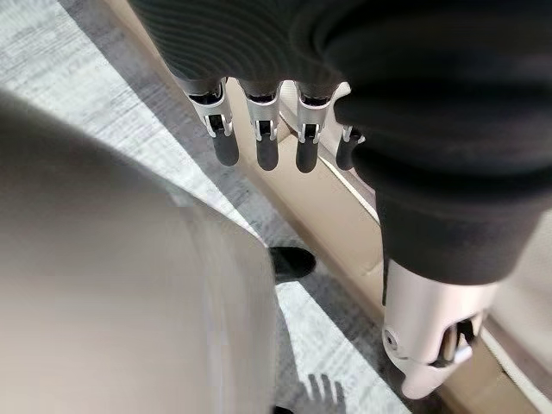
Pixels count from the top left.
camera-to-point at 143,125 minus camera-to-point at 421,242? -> The point at 143,125 is 0.57m farther back.
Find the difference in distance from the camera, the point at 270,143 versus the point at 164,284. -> I'd say 0.09m.
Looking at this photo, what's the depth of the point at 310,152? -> 0.17m or so.
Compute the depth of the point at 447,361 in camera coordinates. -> Looks like 0.07m.
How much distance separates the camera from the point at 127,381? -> About 0.06m.
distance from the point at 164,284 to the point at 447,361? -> ~0.08m
